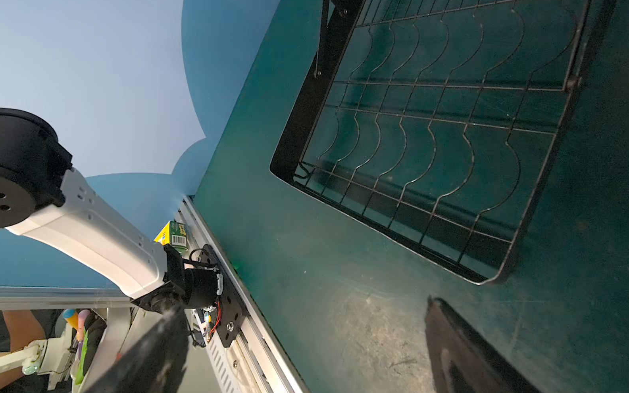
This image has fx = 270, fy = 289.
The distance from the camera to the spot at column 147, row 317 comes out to 703 millimetres.
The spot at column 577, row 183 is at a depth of 227 millimetres.
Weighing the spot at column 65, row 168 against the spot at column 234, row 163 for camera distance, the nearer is the spot at column 65, row 168.
